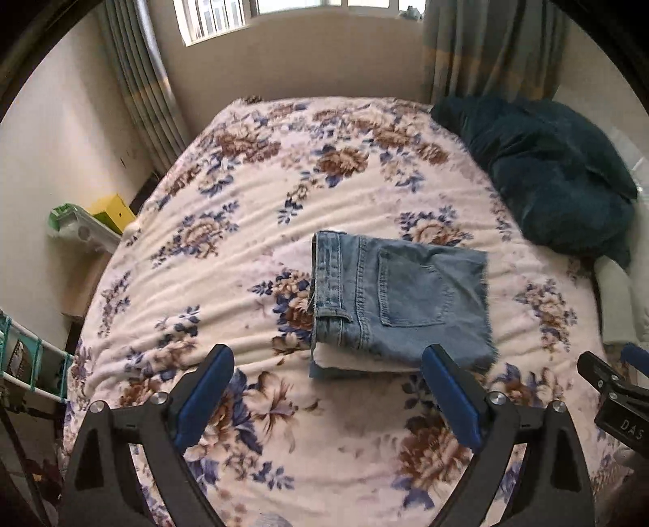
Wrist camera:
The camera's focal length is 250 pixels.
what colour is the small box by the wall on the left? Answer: the small box by the wall is yellow.
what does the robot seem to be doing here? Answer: folding clothes
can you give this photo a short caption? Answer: robot grippers over folded denim on a bed
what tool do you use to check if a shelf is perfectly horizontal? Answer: a spirit level
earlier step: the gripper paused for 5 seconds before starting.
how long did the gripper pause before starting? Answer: 5 seconds
Can you tell if the point at 237,367 is more than 0.3 metres away from the camera? True or false? Answer: true
